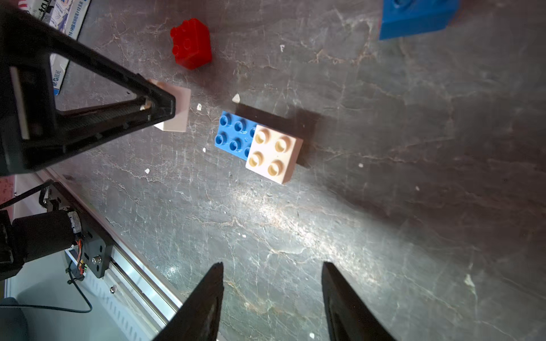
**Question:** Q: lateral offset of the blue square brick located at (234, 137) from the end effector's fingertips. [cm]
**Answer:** 3.3 centimeters left

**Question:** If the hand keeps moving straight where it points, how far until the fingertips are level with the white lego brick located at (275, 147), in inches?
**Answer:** 2.4 inches

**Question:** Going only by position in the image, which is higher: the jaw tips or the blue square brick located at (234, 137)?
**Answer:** the blue square brick located at (234, 137)

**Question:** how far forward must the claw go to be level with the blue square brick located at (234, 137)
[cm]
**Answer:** 10.0 centimeters

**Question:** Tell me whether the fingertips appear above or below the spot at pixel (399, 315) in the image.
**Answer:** above

